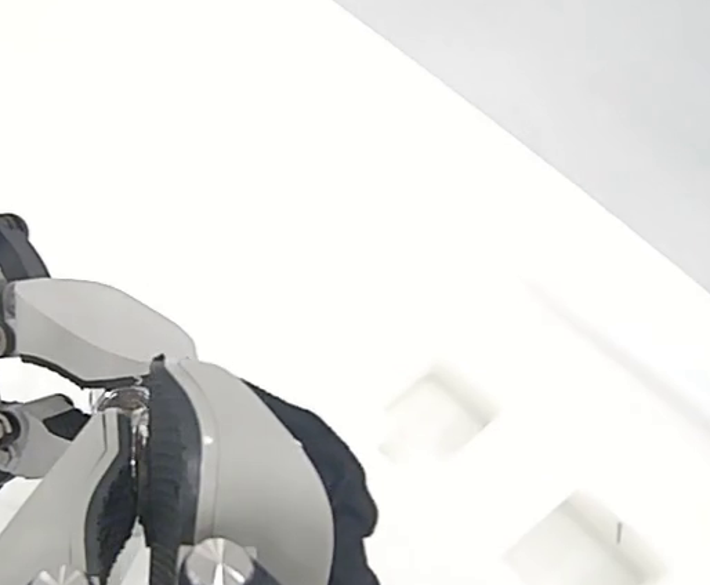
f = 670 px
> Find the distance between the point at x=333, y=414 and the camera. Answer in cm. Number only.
36.9
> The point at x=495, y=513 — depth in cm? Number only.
34.7
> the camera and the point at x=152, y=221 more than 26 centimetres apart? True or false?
true
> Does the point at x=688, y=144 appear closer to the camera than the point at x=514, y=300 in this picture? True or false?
false
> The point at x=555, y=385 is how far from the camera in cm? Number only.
39.3
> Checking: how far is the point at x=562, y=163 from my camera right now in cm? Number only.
130.1
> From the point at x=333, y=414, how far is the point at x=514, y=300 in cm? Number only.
12.8
